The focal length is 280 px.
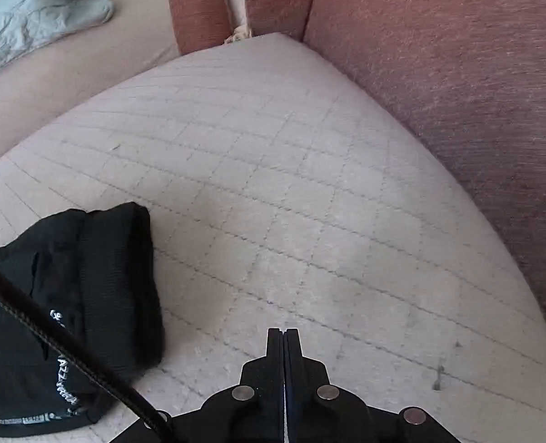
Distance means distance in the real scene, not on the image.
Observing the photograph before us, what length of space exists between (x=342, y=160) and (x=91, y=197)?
22.6 centimetres

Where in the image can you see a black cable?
(32, 309)

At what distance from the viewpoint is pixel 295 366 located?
8.5 centimetres

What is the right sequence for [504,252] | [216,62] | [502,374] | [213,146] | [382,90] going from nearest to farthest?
[502,374], [504,252], [213,146], [382,90], [216,62]

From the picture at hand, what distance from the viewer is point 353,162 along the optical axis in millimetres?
218

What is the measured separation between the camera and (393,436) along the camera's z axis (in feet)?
0.176

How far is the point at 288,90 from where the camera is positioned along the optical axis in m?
0.297

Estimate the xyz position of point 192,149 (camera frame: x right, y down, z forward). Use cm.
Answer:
(-7.2, -6.7, 24.3)

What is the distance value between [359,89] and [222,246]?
25.7 centimetres

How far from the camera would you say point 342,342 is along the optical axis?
0.136 m

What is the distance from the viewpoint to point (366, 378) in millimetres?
123

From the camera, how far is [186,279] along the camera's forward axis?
166 mm

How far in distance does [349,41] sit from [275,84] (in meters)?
0.175

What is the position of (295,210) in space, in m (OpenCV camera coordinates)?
(0.015, -0.008, 0.191)

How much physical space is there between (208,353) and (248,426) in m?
0.084

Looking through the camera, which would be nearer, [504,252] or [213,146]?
[504,252]

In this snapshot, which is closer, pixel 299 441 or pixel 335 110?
pixel 299 441

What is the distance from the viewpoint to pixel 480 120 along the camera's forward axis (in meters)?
0.204

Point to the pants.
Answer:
(58,276)

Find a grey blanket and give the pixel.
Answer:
[9,19]
